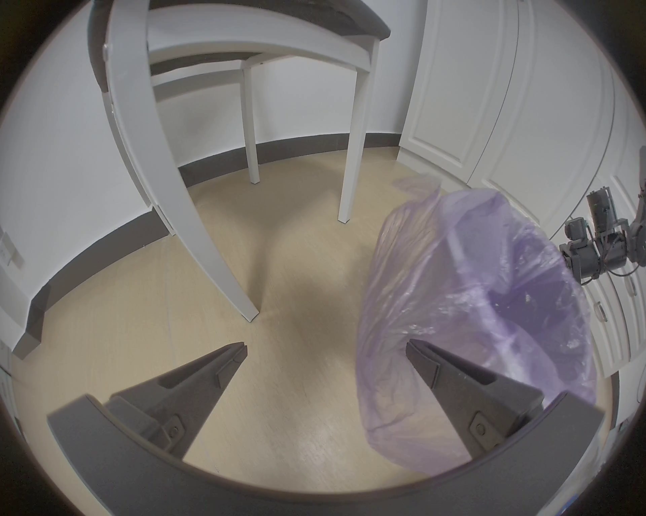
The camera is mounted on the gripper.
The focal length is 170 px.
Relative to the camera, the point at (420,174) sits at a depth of 0.738 metres.
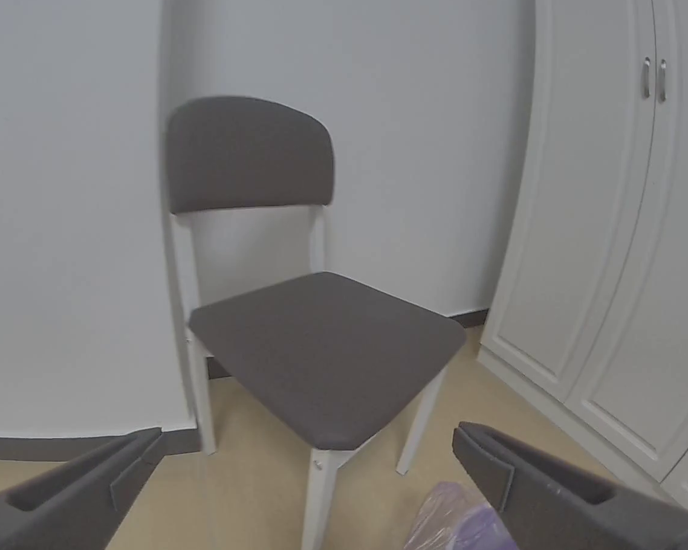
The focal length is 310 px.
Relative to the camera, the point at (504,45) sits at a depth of 0.979 metres.
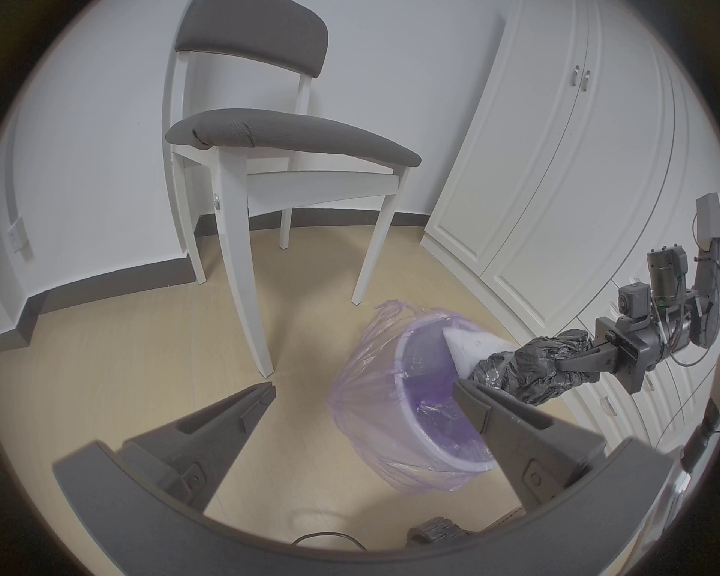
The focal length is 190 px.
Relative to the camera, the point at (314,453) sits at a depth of 0.294 metres.
